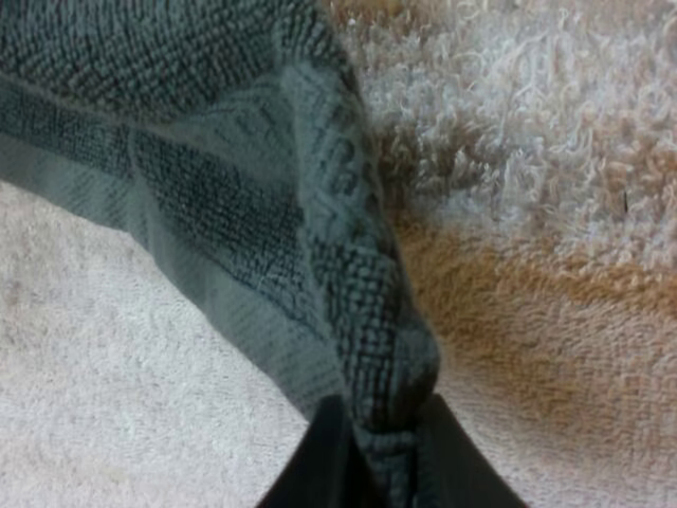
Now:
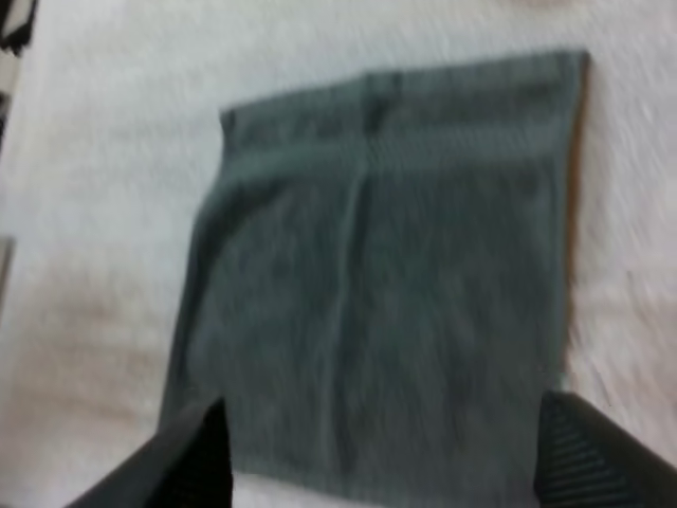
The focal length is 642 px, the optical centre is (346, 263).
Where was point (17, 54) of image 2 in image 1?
out of view
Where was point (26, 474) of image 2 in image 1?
out of view
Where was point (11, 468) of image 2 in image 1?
out of view
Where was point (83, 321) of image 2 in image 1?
out of view
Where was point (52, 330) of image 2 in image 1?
out of view
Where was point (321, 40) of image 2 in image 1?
out of view
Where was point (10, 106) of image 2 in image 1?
out of view
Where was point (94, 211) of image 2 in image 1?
out of view
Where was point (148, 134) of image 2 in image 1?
out of view
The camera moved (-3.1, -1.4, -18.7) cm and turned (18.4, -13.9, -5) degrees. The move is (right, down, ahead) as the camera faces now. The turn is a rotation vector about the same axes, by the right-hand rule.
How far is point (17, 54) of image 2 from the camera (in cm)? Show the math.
Match in image 1: out of view, so can't triangulate
Depth by eye ≈ 71.8 cm
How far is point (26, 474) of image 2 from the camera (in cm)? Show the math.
Match in image 1: out of view, so can't triangulate
Depth by eye ≈ 59.1 cm
